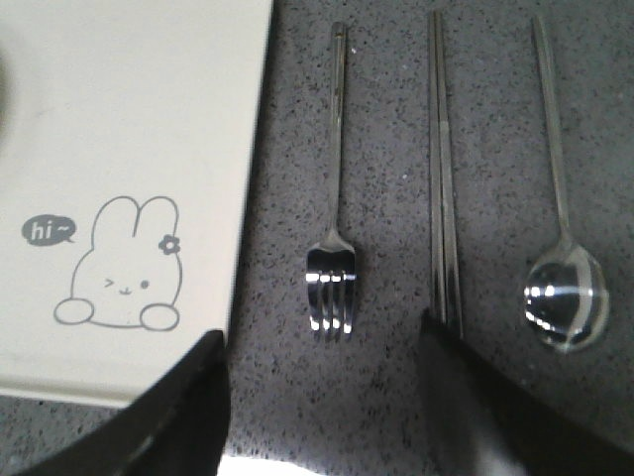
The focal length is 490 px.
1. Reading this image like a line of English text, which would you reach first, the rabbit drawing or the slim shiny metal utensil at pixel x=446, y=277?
the rabbit drawing
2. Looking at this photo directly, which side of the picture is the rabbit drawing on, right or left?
left
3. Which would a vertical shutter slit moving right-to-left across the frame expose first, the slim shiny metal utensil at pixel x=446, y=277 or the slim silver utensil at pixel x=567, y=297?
the slim silver utensil
